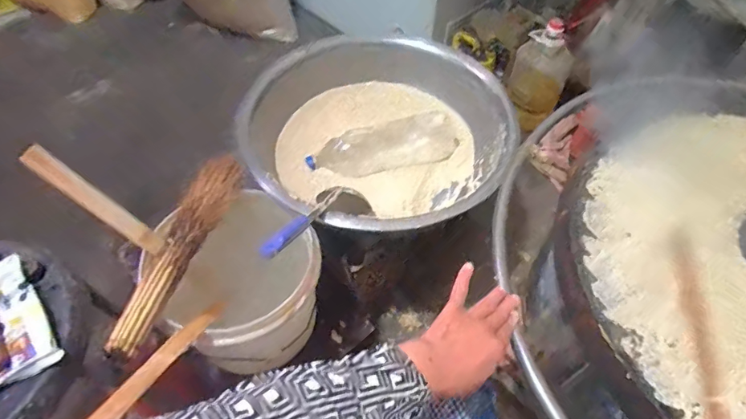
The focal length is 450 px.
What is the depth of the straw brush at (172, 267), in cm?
67.8
